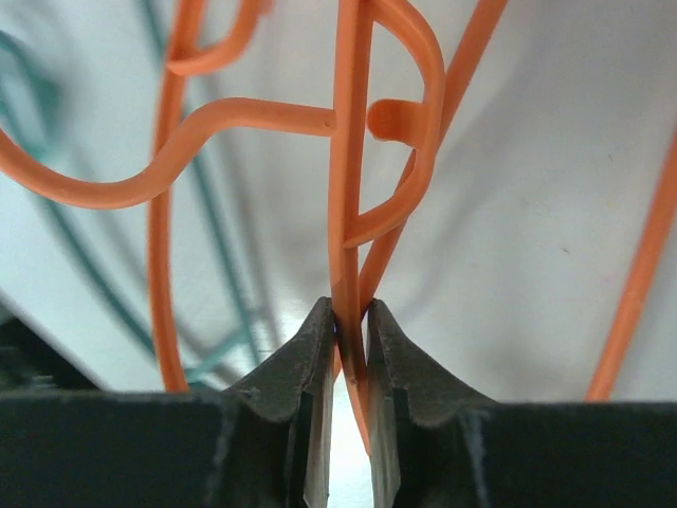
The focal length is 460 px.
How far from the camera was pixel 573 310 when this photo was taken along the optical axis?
16.4 cm

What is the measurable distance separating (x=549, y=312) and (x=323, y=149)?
106 millimetres

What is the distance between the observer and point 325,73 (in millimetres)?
165

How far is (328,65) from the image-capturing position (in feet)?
0.537

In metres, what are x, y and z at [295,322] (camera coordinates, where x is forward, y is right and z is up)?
(0.218, -0.020, -0.032)

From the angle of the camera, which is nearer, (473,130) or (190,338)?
(473,130)

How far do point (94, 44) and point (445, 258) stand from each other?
0.176 metres

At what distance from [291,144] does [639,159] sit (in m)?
0.122

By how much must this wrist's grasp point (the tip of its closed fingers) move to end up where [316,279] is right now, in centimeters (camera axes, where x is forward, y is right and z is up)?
(5.5, -1.4, 0.5)

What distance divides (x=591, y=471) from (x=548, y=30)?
140 mm

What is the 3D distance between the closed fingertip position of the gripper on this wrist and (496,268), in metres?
0.060

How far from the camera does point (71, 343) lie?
30.2 centimetres

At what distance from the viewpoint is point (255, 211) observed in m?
0.203

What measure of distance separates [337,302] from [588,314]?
0.098m

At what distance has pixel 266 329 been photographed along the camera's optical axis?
228 millimetres

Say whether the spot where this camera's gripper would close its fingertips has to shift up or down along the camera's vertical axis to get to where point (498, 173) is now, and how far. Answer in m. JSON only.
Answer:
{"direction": "up", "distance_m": 0.045}

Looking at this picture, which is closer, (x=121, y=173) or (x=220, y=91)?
(x=220, y=91)

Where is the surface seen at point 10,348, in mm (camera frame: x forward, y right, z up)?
(324, -228, -66)

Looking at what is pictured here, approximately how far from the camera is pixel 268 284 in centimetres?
21.6

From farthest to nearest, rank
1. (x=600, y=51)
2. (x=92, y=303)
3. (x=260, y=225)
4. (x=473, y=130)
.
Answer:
(x=92, y=303)
(x=260, y=225)
(x=473, y=130)
(x=600, y=51)

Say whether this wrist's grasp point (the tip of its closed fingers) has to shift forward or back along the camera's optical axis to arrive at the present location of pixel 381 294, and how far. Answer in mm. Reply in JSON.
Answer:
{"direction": "forward", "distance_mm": 45}

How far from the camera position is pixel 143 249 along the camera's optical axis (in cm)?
23.9

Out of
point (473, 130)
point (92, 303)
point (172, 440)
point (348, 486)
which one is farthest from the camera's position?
point (92, 303)

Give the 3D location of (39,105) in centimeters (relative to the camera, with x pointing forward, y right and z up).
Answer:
(22.7, -14.6, 7.3)

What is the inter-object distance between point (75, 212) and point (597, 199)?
9.77 inches

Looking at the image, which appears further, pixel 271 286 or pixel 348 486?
pixel 348 486

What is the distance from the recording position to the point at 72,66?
211mm
